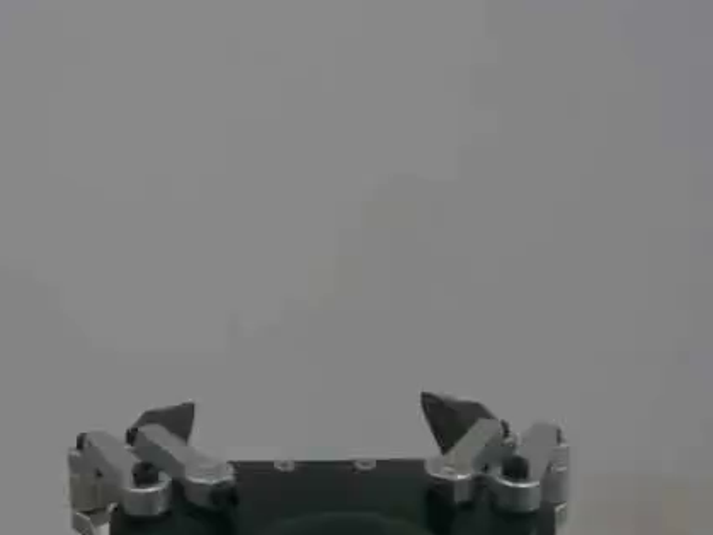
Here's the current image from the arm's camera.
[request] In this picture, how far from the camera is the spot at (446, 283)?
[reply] 43.9 cm
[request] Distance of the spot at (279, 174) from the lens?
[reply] 40.9 cm
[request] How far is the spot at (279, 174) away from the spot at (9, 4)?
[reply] 22.3 cm
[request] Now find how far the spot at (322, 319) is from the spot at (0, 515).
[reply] 28.4 cm
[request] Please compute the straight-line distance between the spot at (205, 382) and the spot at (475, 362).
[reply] 21.2 cm
